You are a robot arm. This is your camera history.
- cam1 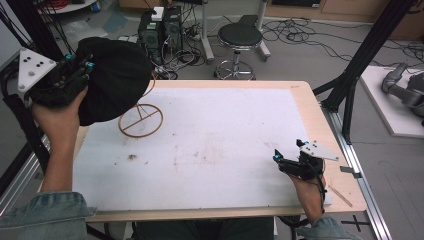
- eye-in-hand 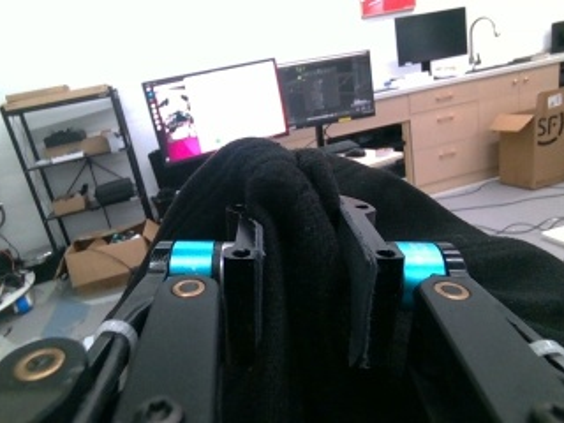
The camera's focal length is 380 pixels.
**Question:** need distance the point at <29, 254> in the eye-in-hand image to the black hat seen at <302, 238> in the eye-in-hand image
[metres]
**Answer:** Going straight from the point at <29, 254> in the eye-in-hand image to the black hat seen at <302, 238> in the eye-in-hand image covers 3.15 metres.

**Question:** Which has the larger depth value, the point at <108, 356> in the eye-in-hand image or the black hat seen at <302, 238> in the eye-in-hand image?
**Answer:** Given the point at <108, 356> in the eye-in-hand image and the black hat seen at <302, 238> in the eye-in-hand image, the farther one from the lens is the black hat seen at <302, 238> in the eye-in-hand image.

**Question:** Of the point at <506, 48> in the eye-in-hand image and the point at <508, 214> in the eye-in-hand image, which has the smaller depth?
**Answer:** Of the point at <508, 214> in the eye-in-hand image and the point at <506, 48> in the eye-in-hand image, the one nearer the lens is the point at <508, 214> in the eye-in-hand image.

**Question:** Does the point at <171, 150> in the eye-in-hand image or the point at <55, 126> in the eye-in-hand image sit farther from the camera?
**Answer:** Between the point at <171, 150> in the eye-in-hand image and the point at <55, 126> in the eye-in-hand image, the object deeper in the scene is the point at <55, 126> in the eye-in-hand image.

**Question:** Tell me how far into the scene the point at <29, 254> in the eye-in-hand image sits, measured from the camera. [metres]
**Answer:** From where the picture was taken, the point at <29, 254> in the eye-in-hand image is about 2.64 metres away.

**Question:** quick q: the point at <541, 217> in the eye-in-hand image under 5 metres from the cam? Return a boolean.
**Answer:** true

